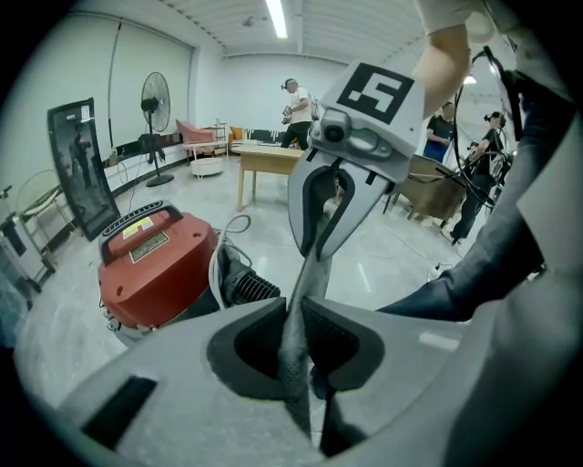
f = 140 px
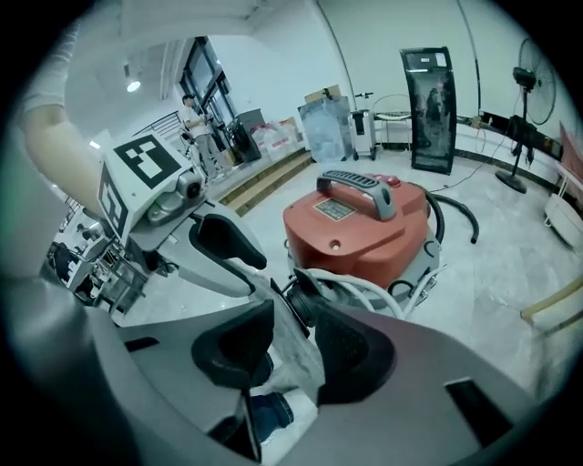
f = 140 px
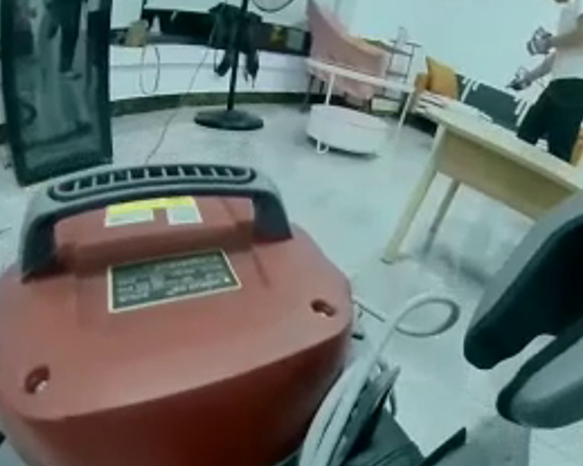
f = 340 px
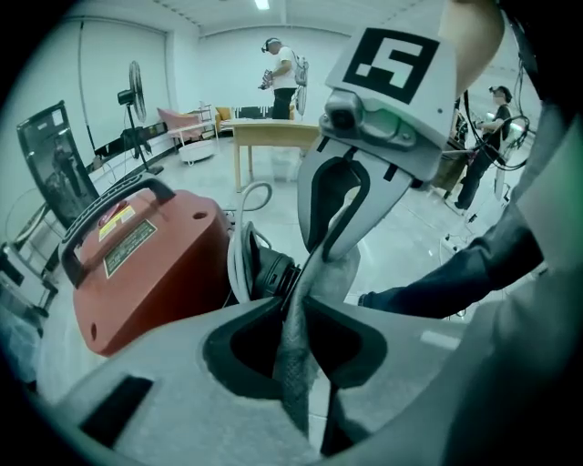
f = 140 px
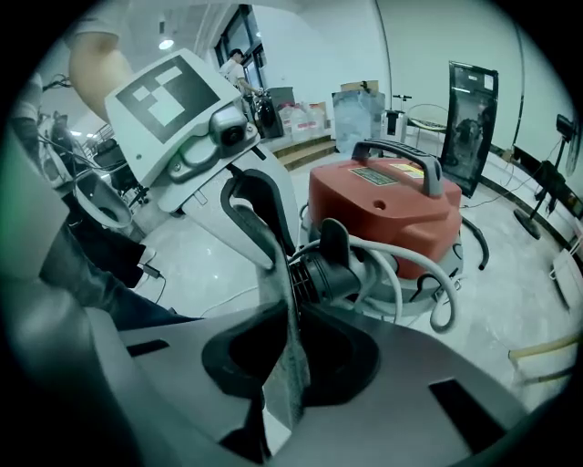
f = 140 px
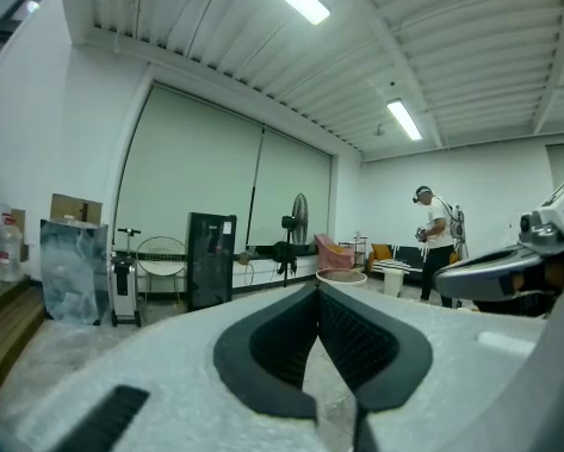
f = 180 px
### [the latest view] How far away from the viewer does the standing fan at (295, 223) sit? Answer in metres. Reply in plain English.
Depth: 2.384m.

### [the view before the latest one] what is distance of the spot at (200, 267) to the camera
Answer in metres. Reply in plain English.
Looks like 0.707m.

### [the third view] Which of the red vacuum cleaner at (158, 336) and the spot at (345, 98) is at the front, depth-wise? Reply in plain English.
Closer: the red vacuum cleaner at (158, 336)

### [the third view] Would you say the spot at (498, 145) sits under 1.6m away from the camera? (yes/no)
Yes

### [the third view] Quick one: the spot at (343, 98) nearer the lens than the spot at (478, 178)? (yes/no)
No

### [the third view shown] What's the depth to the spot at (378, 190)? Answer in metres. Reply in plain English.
Maybe 1.615m.

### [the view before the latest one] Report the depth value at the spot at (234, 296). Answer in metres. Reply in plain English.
The depth is 0.556m.

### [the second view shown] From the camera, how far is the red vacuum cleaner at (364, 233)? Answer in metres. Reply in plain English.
Approximately 0.155m.

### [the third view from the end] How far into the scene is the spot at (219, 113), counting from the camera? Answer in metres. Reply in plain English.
The camera is 2.292m from the spot at (219, 113).

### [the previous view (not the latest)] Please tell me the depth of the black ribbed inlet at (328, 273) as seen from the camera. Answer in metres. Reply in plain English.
Looks like 0.120m.

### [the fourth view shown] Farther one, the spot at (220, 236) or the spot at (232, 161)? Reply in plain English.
The spot at (232, 161) is more distant.

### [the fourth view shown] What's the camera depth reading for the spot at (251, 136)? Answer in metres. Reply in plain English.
About 0.696m from the camera.

